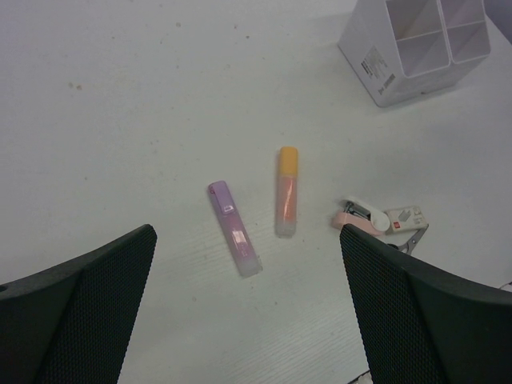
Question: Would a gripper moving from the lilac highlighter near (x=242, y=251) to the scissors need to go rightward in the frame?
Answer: Yes.

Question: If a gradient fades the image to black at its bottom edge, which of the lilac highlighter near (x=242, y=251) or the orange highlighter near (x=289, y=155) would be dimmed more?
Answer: The lilac highlighter.

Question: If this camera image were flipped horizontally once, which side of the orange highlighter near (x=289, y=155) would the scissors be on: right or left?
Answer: Left.

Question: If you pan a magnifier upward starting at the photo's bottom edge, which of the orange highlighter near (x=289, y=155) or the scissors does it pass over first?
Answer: The scissors.

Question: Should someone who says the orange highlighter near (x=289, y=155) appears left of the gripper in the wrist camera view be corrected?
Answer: Yes.

